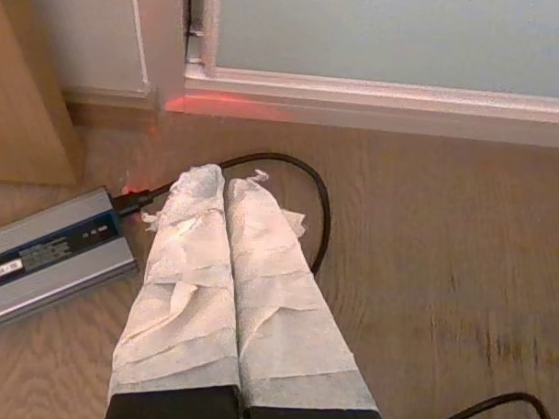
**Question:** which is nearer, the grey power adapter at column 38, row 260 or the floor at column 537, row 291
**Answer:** The closer one is the grey power adapter.

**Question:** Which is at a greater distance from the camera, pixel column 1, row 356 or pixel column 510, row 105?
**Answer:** Pixel column 510, row 105 is further away.

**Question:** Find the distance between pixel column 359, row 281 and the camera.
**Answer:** The camera is 77.1 centimeters from pixel column 359, row 281.

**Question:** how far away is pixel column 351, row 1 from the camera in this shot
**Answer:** I'd estimate 64.6 centimeters.

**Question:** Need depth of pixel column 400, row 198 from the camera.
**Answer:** Somewhere near 82.2 centimeters.

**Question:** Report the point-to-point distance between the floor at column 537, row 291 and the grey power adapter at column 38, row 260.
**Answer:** 60.9 centimeters

